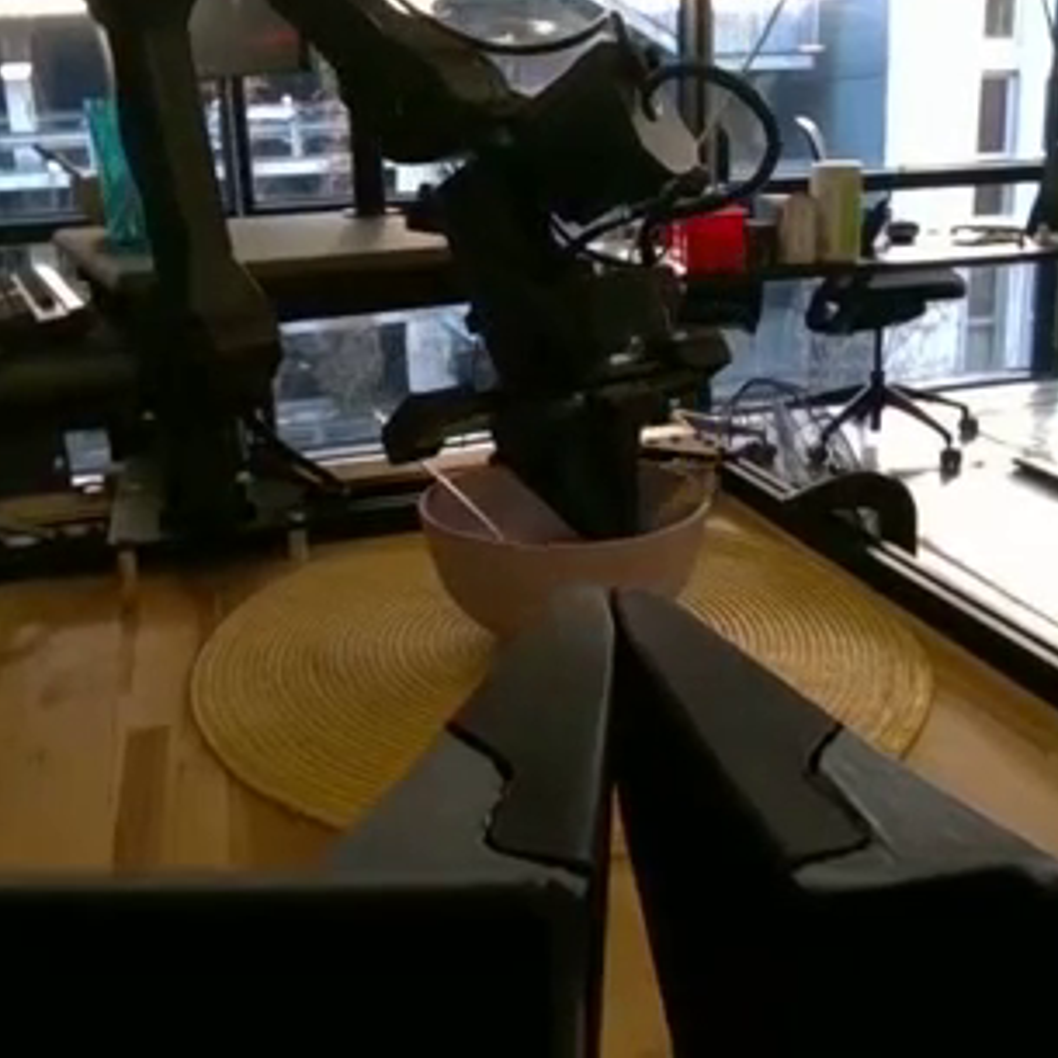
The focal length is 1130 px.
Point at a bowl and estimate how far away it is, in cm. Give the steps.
Location: (504, 574)
Endpoints: (431, 551), (698, 551)
Size in pixels = 698 - 431 = 267 px
Physical size: about 12.7 cm
Distance = focal length * physical size / size in pixels = 1130 * 12.7 / 267 = 53.7 cm
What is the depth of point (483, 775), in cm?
6.8
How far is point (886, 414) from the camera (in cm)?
368.4
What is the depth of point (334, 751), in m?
0.488
